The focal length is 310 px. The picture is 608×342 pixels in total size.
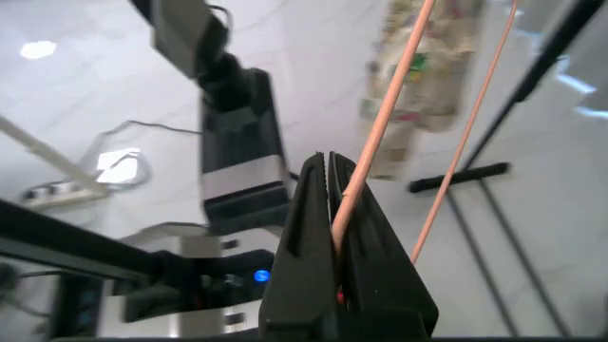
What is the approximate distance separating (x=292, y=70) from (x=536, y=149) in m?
1.14

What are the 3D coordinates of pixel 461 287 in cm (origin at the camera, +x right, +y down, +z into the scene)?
(52.7, 39.2, 102.7)

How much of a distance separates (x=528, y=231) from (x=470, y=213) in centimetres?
19.5

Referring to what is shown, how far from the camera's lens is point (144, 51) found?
5.727 feet

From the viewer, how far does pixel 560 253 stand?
104.2 centimetres

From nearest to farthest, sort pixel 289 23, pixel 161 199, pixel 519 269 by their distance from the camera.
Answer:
pixel 519 269
pixel 161 199
pixel 289 23

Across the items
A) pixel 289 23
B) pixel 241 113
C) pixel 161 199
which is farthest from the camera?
pixel 289 23

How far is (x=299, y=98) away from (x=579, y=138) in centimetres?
117.9

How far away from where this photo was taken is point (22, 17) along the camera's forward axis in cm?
215.0

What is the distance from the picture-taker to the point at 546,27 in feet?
4.66

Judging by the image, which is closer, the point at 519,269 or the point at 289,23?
the point at 519,269

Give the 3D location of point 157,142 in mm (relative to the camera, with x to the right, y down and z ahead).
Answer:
(-672, -127, 1408)

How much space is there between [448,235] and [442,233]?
0.02 meters

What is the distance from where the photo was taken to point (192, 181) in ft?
4.22

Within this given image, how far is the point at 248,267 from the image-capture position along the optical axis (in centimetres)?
45.8

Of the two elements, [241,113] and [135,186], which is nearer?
[241,113]

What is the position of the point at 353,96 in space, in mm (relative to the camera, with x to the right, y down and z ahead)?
(235, -348, 1448)

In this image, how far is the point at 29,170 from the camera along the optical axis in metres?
1.43

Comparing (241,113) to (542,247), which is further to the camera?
(542,247)

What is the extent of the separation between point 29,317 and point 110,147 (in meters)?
0.73

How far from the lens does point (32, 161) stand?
145.7cm

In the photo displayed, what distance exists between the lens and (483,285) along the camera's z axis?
40.19 inches

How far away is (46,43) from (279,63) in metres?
1.59
